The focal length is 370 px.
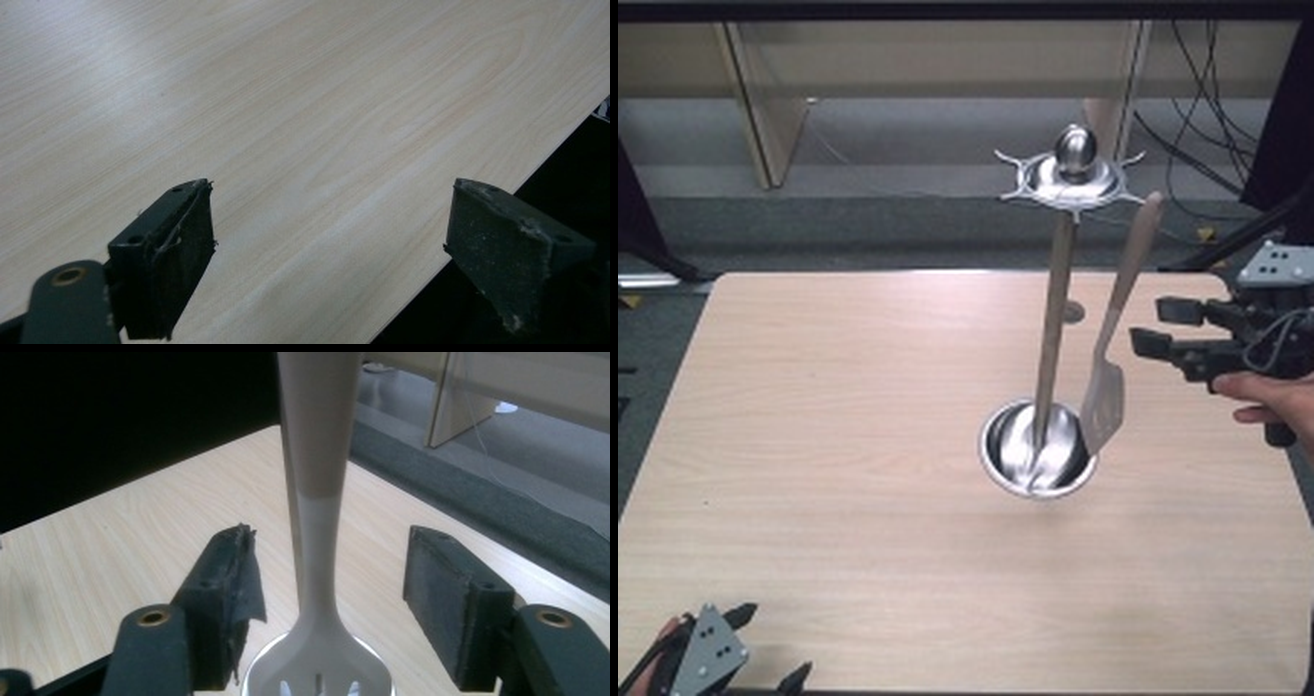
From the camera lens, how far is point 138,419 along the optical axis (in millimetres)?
820

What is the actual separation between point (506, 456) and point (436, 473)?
35.1cm

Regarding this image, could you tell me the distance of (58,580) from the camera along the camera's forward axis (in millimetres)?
452

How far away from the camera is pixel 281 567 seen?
0.460 meters

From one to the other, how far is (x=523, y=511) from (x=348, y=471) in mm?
1076

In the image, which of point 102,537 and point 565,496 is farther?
point 565,496

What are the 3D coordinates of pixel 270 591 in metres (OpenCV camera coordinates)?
(-0.042, 0.080, 0.434)

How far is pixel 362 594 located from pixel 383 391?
194.3 cm

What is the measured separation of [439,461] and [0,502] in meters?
1.525

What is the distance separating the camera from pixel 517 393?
1338 mm

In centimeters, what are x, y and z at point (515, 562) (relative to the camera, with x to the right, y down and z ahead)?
(25.9, 4.8, 45.5)

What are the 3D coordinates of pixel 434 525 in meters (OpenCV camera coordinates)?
(0.178, 0.003, 0.507)

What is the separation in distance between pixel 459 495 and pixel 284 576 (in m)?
1.205

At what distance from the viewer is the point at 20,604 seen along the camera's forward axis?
427 millimetres

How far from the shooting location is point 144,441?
0.853 meters

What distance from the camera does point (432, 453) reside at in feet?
5.477

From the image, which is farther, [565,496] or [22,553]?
[565,496]

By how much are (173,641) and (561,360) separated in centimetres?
152.2

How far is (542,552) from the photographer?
124.1 cm

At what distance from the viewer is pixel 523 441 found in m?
1.714

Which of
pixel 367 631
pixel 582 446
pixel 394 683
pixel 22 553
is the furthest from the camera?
pixel 582 446

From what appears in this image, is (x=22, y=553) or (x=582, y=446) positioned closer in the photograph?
(x=22, y=553)

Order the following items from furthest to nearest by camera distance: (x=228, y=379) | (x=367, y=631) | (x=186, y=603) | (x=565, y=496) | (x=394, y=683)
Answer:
(x=565, y=496)
(x=228, y=379)
(x=367, y=631)
(x=394, y=683)
(x=186, y=603)
